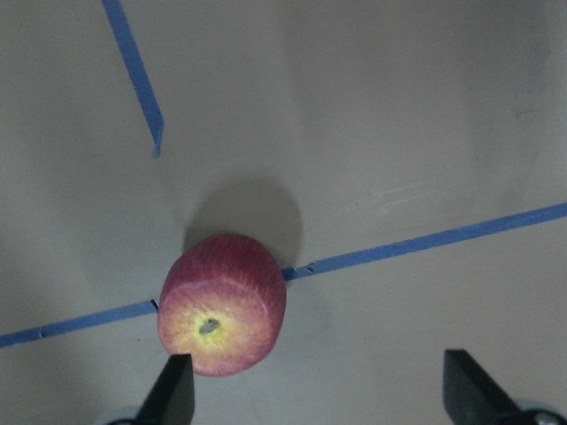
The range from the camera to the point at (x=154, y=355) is 30.5 cm.
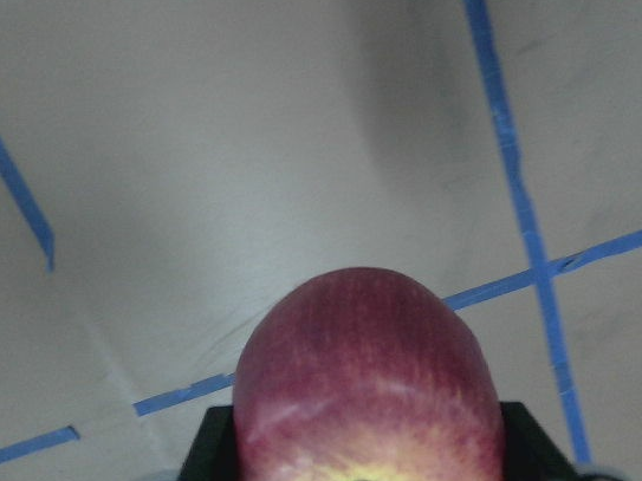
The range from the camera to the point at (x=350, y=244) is 29.8 cm.
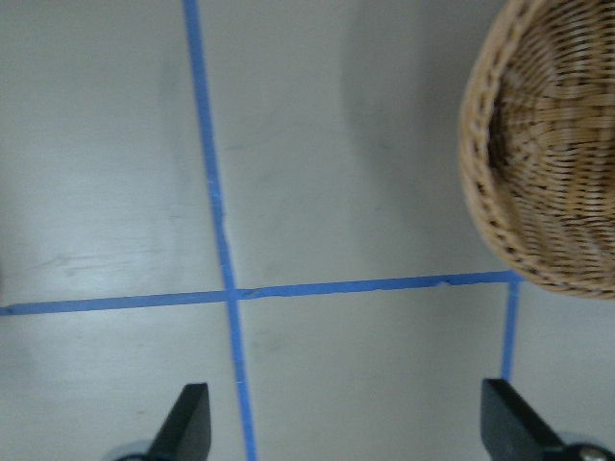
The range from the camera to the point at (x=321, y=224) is 35.0 cm.
